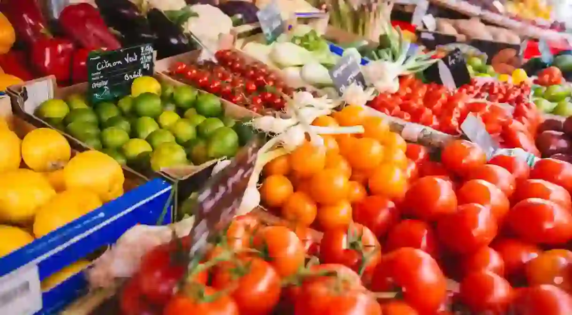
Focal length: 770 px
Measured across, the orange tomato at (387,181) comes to 5.5cm.
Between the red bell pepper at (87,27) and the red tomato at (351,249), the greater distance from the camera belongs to the red bell pepper.
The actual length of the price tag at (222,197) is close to 13.6cm.
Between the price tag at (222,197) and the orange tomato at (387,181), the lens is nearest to the price tag.
